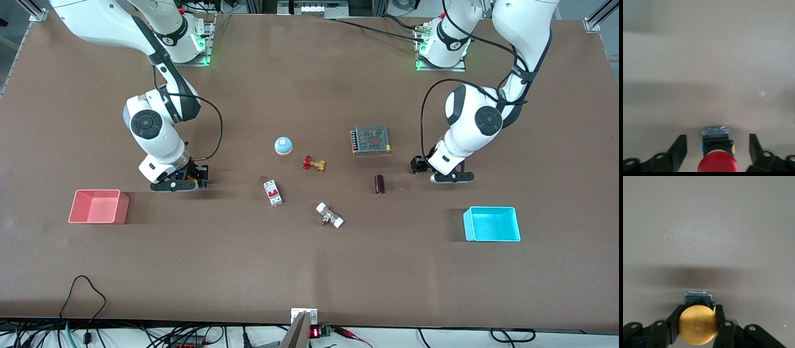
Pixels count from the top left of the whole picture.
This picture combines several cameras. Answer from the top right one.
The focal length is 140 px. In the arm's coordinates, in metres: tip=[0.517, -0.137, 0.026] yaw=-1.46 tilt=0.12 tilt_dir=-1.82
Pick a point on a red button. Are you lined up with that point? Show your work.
Red button: at (718, 162)
Going straight down, the gripper lands at: (718, 140)
Error right in the image ≈ -0.002 m
Error up in the image ≈ -0.001 m
Image right, in the arm's axes = (cos(yaw), sin(yaw)) = (cos(-1.46), sin(-1.46)) = (0.111, -0.994)
Image up, in the arm's axes = (-sin(yaw), cos(yaw)) = (0.994, 0.111)
Move = error right × image right + error up × image up = -0.002 × (0.111, -0.994) + (-0.001) × (0.994, 0.111) = (-0.001, 0.002) m
New position = tip + move = (0.517, -0.137) + (-0.001, 0.002) = (0.516, -0.135) m
Length of the move = √((-0.001)² + 0.002²) = 0.002 m
Lined up (within 0.02 m)? 0.002 < 0.02, so yes
